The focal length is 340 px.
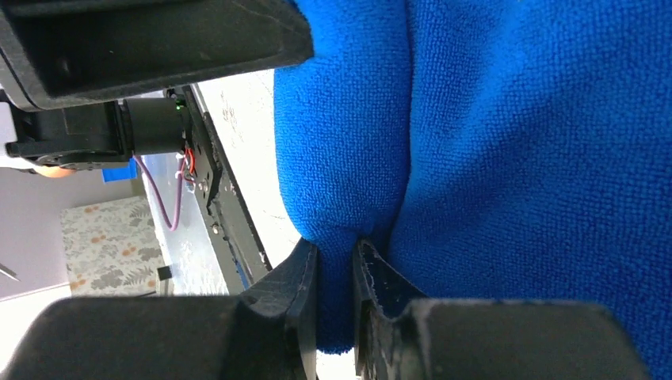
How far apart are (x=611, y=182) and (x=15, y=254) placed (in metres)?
2.565

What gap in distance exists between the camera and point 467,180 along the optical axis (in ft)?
0.346

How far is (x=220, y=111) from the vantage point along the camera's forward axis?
1.054ft

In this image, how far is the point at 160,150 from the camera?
0.384m

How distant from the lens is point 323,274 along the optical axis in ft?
0.388

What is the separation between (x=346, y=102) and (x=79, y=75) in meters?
0.079

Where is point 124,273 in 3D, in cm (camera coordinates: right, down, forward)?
(-121.6, 44.8, 192.5)

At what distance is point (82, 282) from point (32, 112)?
2.006 meters

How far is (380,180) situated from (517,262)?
0.049 meters

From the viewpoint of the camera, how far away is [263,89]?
0.243 meters

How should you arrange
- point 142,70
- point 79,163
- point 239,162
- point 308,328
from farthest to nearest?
point 79,163
point 239,162
point 142,70
point 308,328

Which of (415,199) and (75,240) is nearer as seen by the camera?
(415,199)

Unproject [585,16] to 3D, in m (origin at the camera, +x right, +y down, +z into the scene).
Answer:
(0.059, -0.043, 0.081)

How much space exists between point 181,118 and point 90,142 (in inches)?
3.64

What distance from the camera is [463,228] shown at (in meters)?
0.111

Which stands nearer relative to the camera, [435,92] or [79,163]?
[435,92]

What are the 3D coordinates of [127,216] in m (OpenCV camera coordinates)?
(-1.298, 0.135, 2.088)

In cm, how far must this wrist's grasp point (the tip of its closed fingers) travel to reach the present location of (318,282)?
3.7

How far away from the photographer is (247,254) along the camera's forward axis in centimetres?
32.4

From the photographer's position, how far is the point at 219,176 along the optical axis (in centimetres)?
35.1

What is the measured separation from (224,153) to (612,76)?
309 millimetres

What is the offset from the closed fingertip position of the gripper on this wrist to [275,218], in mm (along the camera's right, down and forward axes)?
(-48, 1, 113)

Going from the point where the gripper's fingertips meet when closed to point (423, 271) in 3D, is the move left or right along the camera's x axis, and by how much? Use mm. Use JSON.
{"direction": "right", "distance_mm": 30}

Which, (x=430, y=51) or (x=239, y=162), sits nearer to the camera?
(x=430, y=51)

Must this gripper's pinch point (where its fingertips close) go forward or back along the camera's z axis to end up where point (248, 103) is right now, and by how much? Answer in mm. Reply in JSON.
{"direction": "forward", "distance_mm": 117}

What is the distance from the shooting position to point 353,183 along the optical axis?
11.7 cm

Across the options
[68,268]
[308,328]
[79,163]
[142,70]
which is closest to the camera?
[308,328]
